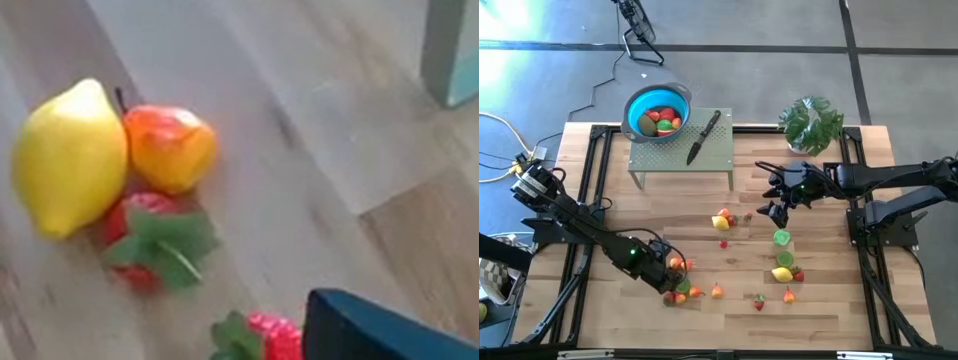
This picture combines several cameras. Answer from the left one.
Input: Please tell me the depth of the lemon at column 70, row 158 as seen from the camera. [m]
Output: 0.279 metres
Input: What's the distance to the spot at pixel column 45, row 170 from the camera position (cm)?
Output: 27.9 centimetres
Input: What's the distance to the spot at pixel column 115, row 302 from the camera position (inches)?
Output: 11.5 inches
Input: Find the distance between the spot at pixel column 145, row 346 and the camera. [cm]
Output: 28.6 centimetres
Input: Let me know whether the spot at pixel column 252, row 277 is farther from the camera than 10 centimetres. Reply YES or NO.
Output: YES
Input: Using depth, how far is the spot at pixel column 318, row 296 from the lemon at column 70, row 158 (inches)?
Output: 7.2 inches
